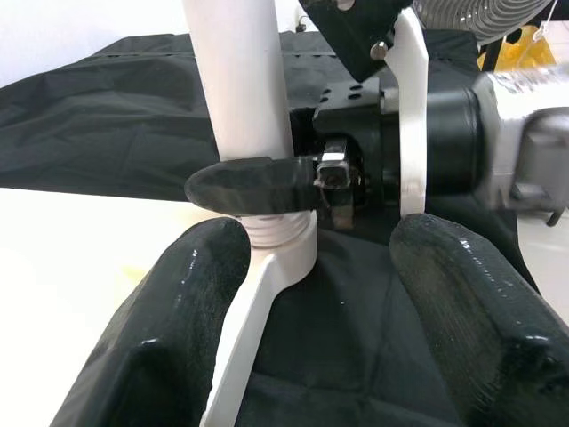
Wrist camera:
**What's the distance to the spot at <196, 376> from the camera position?**
About 65 millimetres

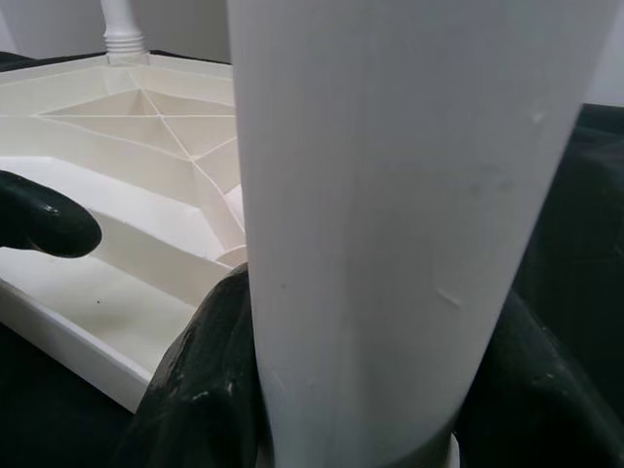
**What's the distance to the spot at <153, 282> from the camera position?**
About 203 millimetres

